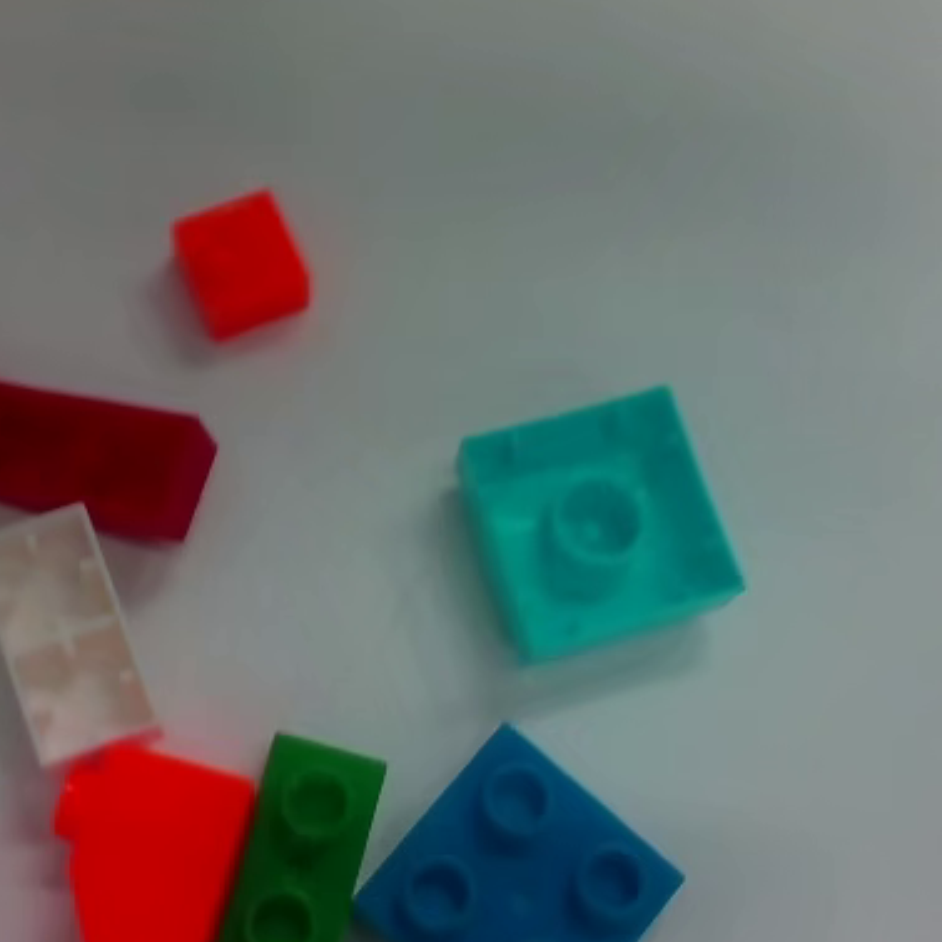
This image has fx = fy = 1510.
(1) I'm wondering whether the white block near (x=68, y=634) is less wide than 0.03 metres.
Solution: yes
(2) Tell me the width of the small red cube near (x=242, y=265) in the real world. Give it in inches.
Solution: about 0.7 inches
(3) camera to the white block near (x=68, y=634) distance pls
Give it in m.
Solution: about 0.196 metres
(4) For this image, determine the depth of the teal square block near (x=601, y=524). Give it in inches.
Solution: about 8.4 inches
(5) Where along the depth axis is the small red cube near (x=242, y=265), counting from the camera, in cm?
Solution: about 21.7 centimetres
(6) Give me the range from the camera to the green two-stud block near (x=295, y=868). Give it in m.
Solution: about 0.192 metres
